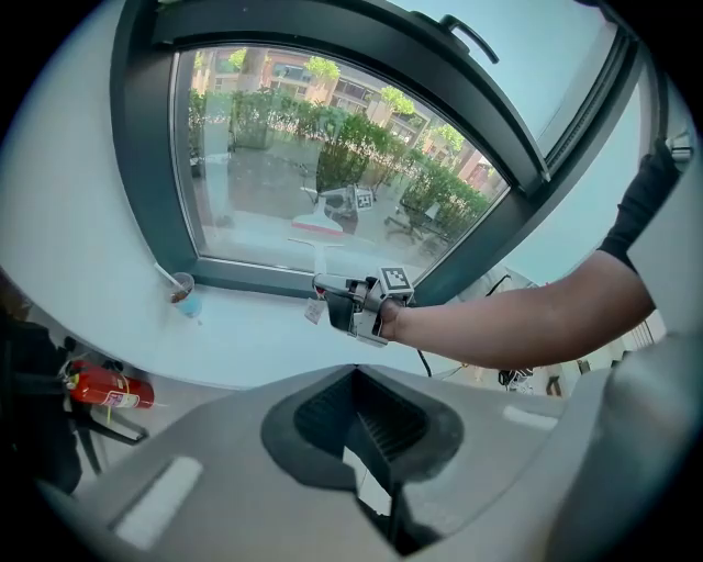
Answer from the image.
If you measured from the camera, would pixel (361, 338) or pixel (240, 257) be closer? Pixel (361, 338).
What's the camera depth reading for pixel (409, 383)? I need it in centimetres. 7.6 centimetres.
how far pixel (483, 247) from pixel (361, 338)
I need it in centimetres. 51.0 centimetres.
What depth would a depth sensor at the camera report for pixel (304, 163)? I need it in centimetres. 33.0 centimetres.
What depth does the camera see pixel (483, 247) at? I need it in centimetres. 47.2 centimetres.
Let me know the depth of pixel (243, 247). I need it in centimetres. 48.0 centimetres.
